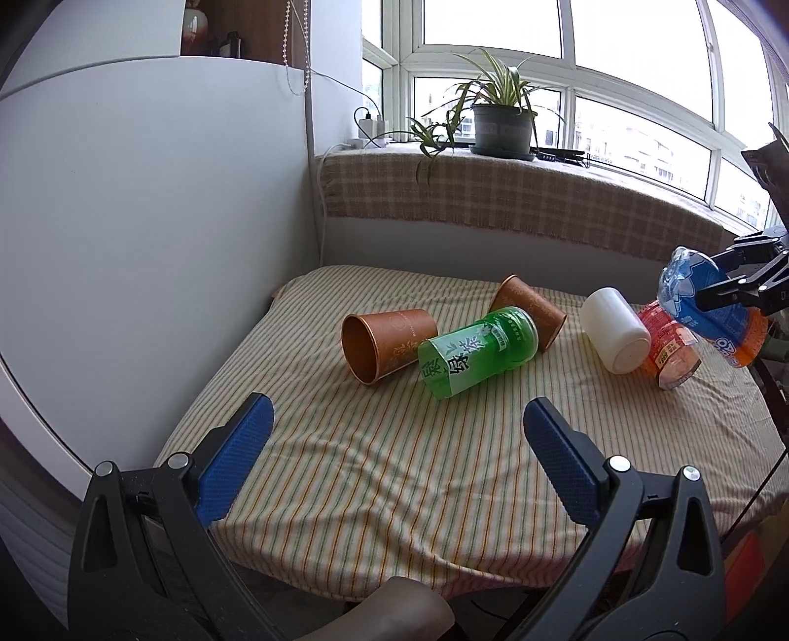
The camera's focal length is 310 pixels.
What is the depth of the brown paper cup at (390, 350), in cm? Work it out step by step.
Actual size ≈ 5.7 cm
Edges: (387, 312), (392, 372)
Size in pixels = √((392 - 387)² + (372 - 312)²) = 60 px
Distance = focal length · actual size / size in pixels = 310 · 5.7 / 60 = 29.4 cm
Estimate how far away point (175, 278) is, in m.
0.31
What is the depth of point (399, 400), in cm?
28.7
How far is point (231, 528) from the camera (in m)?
0.17
